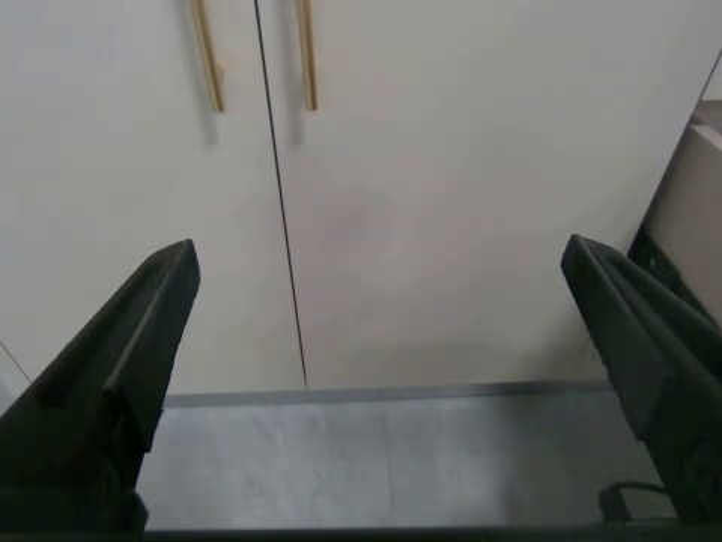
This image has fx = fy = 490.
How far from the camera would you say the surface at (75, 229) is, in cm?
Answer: Approximately 52.8 cm
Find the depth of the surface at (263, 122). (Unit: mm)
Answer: Approximately 466 mm
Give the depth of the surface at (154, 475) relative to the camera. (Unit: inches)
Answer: Approximately 30.7 in
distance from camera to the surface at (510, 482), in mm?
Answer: Approximately 782 mm
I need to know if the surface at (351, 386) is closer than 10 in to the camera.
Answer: No
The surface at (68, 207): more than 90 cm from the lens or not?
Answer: No
